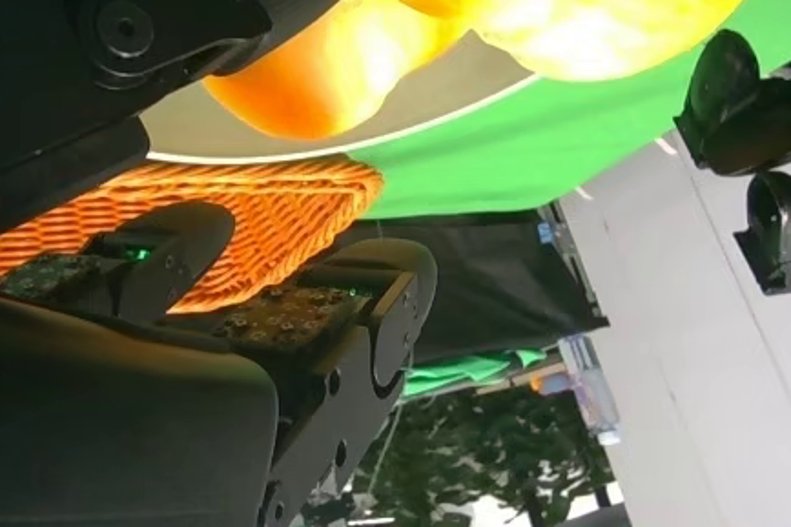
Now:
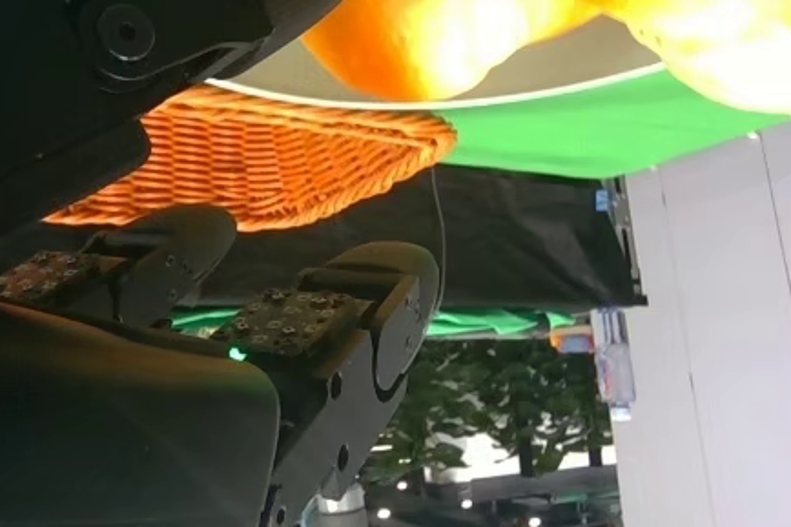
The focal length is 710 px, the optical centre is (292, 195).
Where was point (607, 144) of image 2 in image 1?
[530, 173]
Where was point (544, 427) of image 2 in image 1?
[545, 476]
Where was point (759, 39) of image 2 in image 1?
[565, 19]
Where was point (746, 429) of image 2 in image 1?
[735, 434]
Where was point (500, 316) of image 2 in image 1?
[472, 362]
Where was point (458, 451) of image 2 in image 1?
[466, 518]
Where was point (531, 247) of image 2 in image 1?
[487, 289]
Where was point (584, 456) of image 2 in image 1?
[591, 499]
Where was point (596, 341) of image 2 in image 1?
[571, 371]
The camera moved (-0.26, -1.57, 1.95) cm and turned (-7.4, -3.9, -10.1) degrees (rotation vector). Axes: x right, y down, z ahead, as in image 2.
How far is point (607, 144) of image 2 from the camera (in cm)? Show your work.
In image 1: (530, 173)
Lens distortion: small
With the camera's turn undone = (530, 173) rotated by (7.4, 3.9, 10.1) degrees = (596, 127)
Parallax in y = 127 - 144 = -17 px
Pixels from centre = 127 - 195 = -68 px
Depth = (focal length * move down - pixels from centre * move ahead) / parallax = (710 * (-1.57) - (-68) * 1.95) / (-17) = (-1114.7 - (-132.6)) / (-17) = -982.1 / (-17) = 57.8 cm
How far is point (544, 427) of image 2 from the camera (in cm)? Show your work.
In image 1: (545, 476)
Lens distortion: small
With the camera's turn undone = (545, 476) rotated by (7.4, 3.9, 10.1) degrees = (543, 423)
Parallax in y = 423 - 427 = -4 px, too small to triangulate
Depth by eye ≈ 440.6 cm
